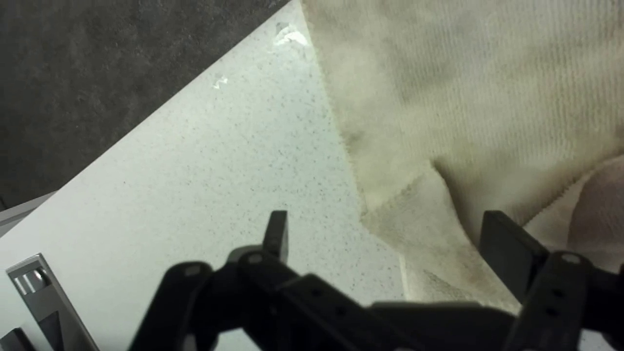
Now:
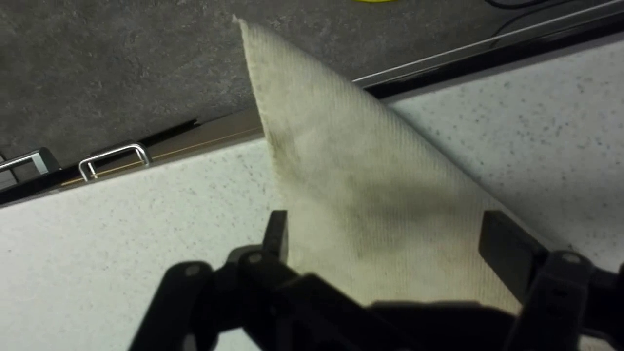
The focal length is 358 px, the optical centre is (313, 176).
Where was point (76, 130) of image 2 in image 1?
hidden
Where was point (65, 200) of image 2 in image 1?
[154, 120]
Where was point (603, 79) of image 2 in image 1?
out of view
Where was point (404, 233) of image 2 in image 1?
[460, 52]
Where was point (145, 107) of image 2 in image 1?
hidden
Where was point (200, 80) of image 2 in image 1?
hidden
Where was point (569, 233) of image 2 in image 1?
out of view
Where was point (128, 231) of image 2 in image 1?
[202, 138]
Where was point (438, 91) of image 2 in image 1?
out of view
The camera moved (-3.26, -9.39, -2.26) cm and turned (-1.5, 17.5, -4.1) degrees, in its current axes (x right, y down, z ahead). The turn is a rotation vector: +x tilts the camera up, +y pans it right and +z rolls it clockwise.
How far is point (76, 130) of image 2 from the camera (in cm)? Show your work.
In image 1: hidden, so can't triangulate
Estimated depth ≈ 147.1 cm
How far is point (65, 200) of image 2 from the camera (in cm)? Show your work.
In image 1: (154, 120)
Lens distortion: small
Corrected for the turn = (154, 120) rotated by (1.5, -17.5, 4.1) degrees = (2, 79)
Shift in y = 79 - 200 = -121 px
Pixels from centre = 79 - 176 = -97 px
Depth = (focal length × move down - pixels from centre × move ahead) / shift = (358 × (-9.39) - (-97) × (-2.26)) / (-121) = (-3361.62 - 219.22) / (-121) = -3580.84 / (-121) = 29.6 cm
